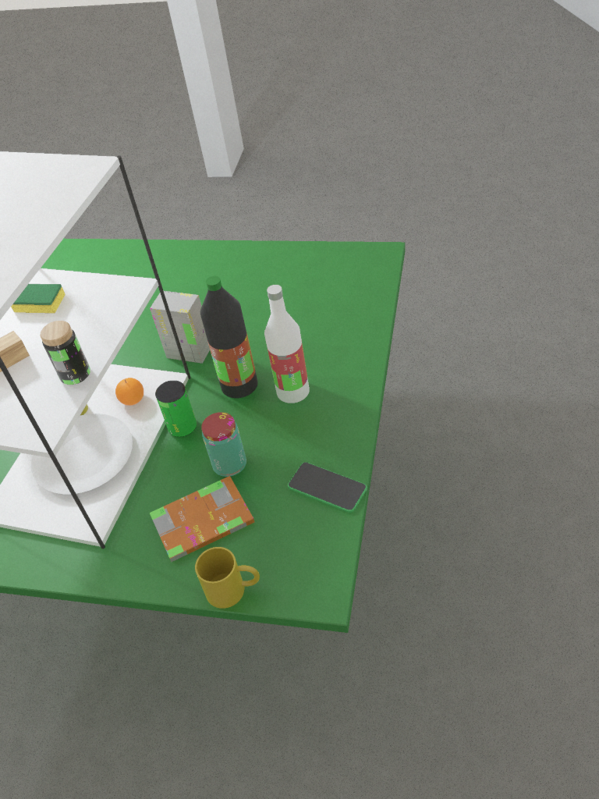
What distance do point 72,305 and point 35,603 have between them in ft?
3.466

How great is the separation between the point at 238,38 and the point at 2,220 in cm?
394.7

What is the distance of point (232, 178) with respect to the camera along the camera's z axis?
146.98 inches

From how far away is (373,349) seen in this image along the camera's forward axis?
1878mm

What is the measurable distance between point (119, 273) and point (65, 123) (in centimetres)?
253.4

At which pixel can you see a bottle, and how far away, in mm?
(285,350), 1673 mm

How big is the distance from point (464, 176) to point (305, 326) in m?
1.886

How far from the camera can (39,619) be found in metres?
2.248

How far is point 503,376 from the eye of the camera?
266.7cm

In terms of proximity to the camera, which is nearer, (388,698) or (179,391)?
(179,391)

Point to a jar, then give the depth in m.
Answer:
(65, 352), 1.414 m

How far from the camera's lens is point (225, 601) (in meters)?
1.444

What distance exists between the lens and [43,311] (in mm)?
1631

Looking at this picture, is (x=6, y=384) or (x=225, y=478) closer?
(x=6, y=384)

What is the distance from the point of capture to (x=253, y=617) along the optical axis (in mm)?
1451

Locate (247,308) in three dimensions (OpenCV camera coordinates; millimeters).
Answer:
(-134, -235, 2037)

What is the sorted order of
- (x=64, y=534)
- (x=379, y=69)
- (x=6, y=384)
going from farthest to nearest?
1. (x=379, y=69)
2. (x=64, y=534)
3. (x=6, y=384)

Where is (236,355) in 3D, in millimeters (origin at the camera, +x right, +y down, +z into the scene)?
(-138, -97, 1729)

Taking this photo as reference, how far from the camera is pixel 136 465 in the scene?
67.07 inches
